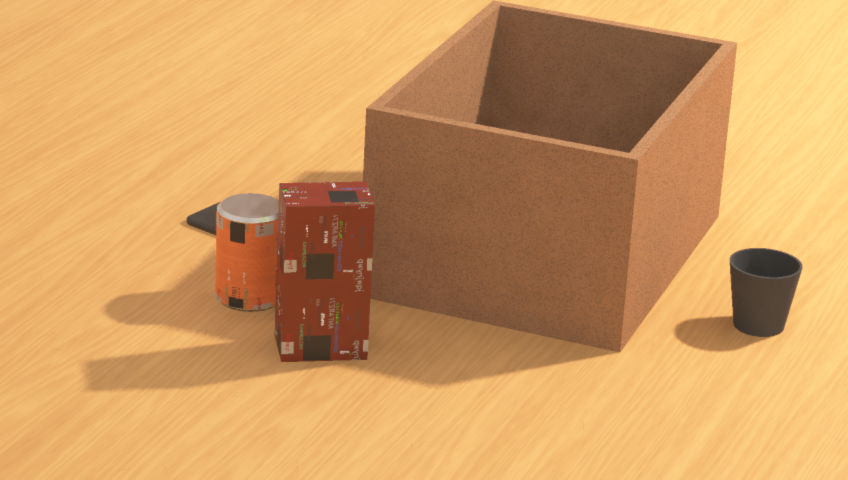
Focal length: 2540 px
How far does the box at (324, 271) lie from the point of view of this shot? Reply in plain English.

2.58 m, roughly.

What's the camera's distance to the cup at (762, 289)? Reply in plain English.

Around 2.70 m.

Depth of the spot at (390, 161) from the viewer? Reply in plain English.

Estimated at 2.70 m.

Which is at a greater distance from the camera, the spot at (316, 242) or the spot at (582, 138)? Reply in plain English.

That's the spot at (582, 138).

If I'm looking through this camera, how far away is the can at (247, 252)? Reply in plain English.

It's roughly 2.69 m from the lens.

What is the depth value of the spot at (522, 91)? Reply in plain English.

I'd say 3.04 m.

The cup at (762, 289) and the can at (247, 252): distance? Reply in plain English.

It's about 0.55 m.

